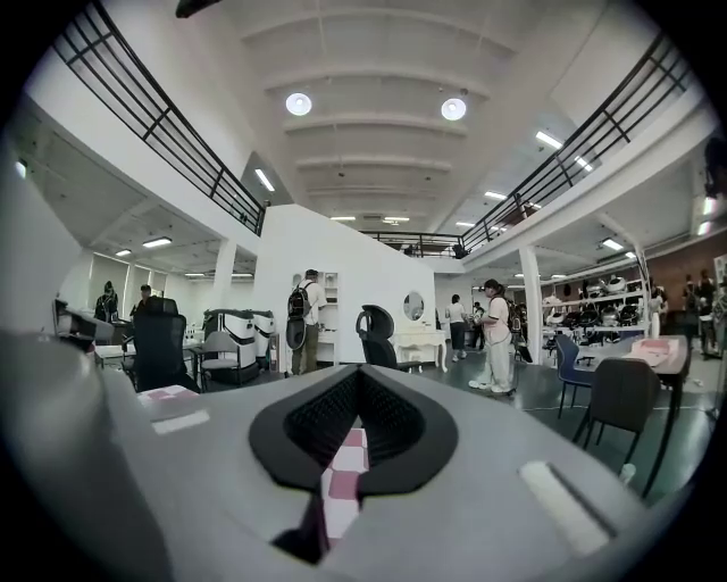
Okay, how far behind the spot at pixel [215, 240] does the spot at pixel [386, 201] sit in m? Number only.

4.02

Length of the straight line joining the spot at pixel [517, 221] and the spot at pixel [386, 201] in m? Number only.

5.42

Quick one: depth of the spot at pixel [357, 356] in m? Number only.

3.23

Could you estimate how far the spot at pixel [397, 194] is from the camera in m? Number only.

6.84

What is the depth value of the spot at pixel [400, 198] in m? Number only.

7.05

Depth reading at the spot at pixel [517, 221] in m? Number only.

3.12

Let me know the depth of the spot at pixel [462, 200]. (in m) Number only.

5.35

